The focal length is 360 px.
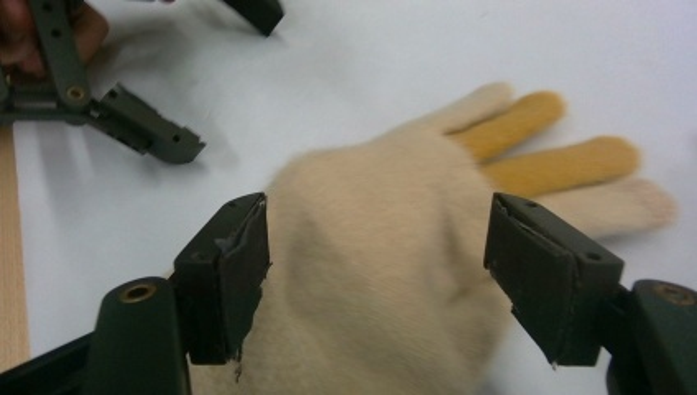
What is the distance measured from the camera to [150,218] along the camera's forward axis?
0.511 ft

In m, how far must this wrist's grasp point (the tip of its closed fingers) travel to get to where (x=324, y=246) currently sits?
0.02

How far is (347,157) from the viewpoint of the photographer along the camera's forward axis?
0.480ft

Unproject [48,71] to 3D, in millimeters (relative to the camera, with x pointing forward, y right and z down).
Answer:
(129, -109, -46)

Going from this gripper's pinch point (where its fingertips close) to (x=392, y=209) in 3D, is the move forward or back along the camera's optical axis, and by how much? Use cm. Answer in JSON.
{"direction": "forward", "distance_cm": 2.1}

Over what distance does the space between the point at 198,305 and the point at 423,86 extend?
153 mm

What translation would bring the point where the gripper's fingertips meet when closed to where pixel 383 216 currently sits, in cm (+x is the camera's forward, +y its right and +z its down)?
(1.6, 0.4, -0.2)

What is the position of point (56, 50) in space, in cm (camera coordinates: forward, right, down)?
(12.9, -10.6, -5.4)

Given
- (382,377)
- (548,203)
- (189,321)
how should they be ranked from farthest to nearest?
1. (548,203)
2. (382,377)
3. (189,321)

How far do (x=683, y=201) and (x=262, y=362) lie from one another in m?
0.16

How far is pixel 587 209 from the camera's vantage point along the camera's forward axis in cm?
11.9

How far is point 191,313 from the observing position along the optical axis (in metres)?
0.07

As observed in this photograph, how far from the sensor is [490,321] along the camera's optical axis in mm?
105

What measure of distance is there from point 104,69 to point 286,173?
14.1 cm

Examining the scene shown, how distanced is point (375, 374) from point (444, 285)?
34mm

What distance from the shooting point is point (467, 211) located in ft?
0.41

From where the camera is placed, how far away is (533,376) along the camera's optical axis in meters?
0.11

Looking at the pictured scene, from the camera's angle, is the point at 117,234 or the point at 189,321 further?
the point at 117,234

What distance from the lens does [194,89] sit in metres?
0.19

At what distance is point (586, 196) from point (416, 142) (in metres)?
0.07

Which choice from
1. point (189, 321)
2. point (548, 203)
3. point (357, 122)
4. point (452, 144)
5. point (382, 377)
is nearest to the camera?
point (189, 321)

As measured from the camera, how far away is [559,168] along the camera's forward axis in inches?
5.30

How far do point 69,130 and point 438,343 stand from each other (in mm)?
202

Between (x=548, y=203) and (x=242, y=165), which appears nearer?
(x=548, y=203)

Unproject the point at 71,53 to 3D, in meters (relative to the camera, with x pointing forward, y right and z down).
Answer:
(0.131, -0.102, -0.054)

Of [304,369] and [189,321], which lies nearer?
[189,321]

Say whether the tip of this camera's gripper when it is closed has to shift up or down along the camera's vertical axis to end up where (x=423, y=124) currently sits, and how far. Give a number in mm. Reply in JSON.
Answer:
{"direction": "up", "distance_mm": 42}
